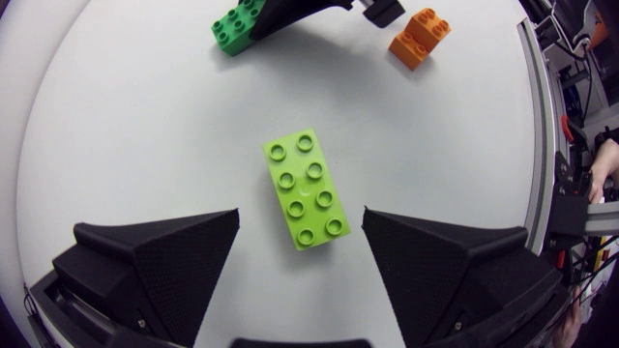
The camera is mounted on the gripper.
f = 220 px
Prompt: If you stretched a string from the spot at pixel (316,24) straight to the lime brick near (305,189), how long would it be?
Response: 15.4 cm.

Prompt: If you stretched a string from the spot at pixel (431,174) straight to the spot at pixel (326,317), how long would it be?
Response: 14.4 cm.

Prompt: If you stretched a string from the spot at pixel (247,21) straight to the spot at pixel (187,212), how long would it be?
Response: 15.9 cm.

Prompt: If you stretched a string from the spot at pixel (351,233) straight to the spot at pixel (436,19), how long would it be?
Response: 19.7 cm.

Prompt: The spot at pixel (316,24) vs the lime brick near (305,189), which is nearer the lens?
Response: The lime brick near (305,189).

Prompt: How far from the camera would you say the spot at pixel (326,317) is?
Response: 14.1 cm.

